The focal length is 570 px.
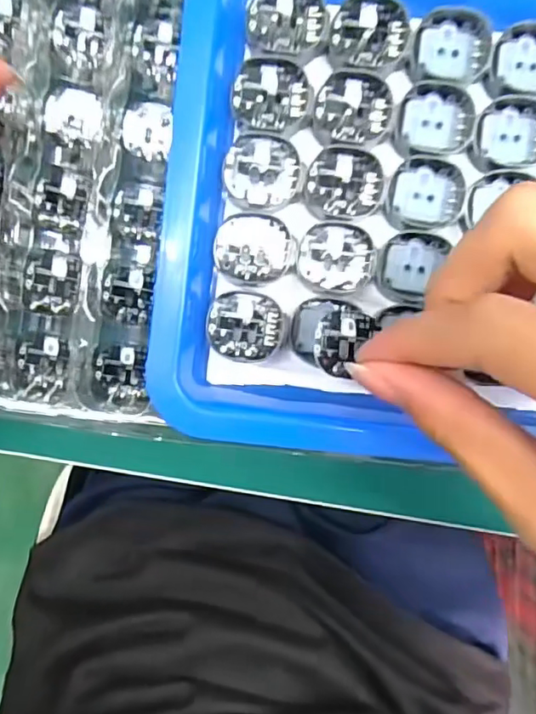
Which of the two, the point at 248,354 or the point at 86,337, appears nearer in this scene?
the point at 248,354

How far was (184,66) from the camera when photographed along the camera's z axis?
0.601 feet

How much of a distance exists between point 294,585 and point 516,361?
24.2 centimetres

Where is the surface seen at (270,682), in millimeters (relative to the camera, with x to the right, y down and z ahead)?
(2, 174, 301)

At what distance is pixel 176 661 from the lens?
30.5 cm

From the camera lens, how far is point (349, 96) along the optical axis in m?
0.202

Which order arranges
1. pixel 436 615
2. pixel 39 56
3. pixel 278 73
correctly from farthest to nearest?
pixel 436 615, pixel 39 56, pixel 278 73

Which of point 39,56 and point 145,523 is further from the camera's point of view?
point 145,523

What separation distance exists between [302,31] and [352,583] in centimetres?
27.9

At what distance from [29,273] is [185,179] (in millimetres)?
81

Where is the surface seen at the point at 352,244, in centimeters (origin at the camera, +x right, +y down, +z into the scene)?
(3.1, -4.1, 20.5)

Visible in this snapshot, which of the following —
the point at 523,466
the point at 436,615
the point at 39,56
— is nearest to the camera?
the point at 523,466

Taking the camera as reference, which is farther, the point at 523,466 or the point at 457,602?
the point at 457,602

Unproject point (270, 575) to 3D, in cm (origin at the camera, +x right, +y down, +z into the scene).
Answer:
(0.1, 12.7, 32.9)

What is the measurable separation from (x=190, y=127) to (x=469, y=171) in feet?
0.347

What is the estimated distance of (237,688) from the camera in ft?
0.981

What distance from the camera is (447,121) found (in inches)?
8.14

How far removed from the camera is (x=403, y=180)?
207mm

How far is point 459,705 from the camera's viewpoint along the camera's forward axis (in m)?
0.314

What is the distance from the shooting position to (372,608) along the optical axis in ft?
1.064

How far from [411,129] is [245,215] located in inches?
2.70

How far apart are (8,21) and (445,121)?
0.172 meters

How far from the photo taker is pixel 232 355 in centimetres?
20.3
